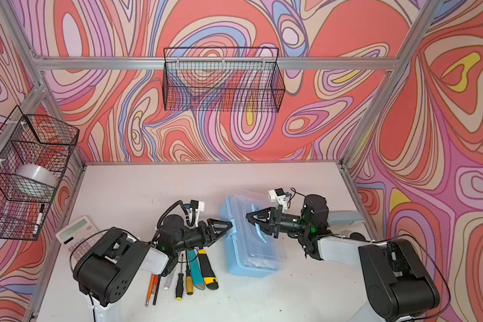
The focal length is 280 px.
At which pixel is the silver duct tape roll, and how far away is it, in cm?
(39, 182), 71.4 cm
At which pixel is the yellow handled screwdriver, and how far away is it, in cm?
(189, 282), 87.4 cm
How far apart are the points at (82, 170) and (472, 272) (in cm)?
135.8
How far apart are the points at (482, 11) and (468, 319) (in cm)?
75.6
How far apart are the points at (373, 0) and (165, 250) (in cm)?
94.4
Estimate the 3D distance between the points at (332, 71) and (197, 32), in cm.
49.6
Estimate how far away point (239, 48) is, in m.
0.92
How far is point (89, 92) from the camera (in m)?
1.02
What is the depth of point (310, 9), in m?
0.84
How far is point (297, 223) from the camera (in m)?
0.79
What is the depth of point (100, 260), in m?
0.53
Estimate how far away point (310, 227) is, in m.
0.75
